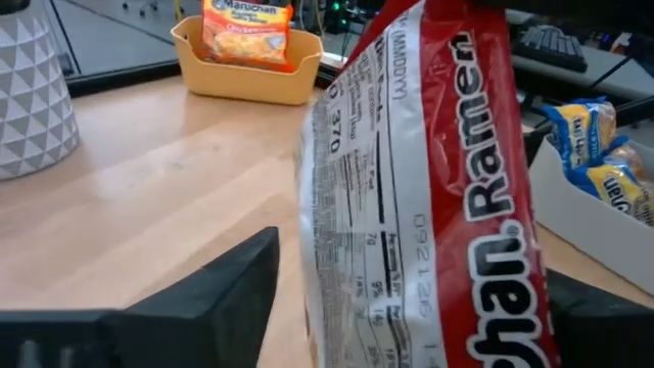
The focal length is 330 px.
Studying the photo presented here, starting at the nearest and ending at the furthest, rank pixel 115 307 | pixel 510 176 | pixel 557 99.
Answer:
pixel 510 176, pixel 115 307, pixel 557 99

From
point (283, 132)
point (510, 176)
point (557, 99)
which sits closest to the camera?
point (510, 176)

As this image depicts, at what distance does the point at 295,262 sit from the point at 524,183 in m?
0.214

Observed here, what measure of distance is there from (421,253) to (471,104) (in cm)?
3.1

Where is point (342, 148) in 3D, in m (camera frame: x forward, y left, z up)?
(0.088, -0.003, 0.010)

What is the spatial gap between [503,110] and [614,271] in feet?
1.144

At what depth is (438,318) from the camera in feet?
0.211

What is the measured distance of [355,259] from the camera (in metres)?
0.081

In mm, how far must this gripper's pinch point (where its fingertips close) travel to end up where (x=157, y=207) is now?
231

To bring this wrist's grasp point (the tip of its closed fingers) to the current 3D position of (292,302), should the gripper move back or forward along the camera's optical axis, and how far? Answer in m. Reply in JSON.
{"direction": "forward", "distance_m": 0.119}

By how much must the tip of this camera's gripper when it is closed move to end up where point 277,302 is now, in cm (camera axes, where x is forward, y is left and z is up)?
(11.7, 4.6, -5.9)

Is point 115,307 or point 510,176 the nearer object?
point 510,176

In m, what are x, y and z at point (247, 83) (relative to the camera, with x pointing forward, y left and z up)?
(0.456, 0.113, 0.143)

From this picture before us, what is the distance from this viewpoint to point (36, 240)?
9.15 inches

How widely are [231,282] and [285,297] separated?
0.562ft

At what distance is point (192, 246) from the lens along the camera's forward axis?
9.91 inches

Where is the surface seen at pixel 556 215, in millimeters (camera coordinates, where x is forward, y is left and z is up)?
(331, -229, -28)

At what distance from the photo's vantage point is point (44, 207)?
0.259m

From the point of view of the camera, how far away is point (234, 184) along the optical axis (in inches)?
12.67

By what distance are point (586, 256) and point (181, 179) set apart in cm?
40.0

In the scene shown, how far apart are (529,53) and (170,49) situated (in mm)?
3251

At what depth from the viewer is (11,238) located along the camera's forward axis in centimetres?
23.1

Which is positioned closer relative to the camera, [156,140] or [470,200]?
[470,200]

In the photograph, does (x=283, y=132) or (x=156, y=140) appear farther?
(x=283, y=132)

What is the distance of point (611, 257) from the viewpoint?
30.3 centimetres

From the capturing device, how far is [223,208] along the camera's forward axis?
29.2 cm

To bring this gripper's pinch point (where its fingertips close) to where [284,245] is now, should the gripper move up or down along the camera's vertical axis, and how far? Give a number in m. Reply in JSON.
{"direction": "down", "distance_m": 0.028}
